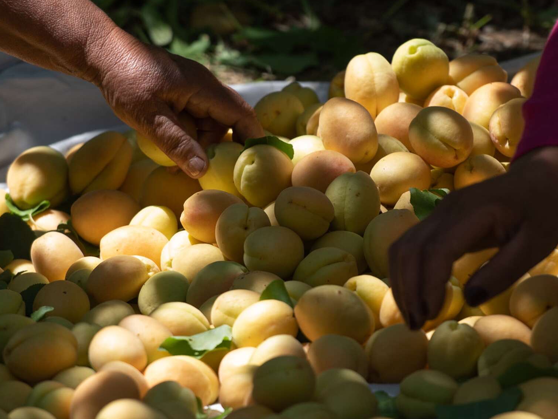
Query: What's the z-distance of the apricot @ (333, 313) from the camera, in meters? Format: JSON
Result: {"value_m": 0.65}
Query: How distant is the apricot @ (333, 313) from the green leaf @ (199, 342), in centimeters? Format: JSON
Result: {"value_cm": 8}
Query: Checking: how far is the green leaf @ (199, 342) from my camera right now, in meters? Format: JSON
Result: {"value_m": 0.66}
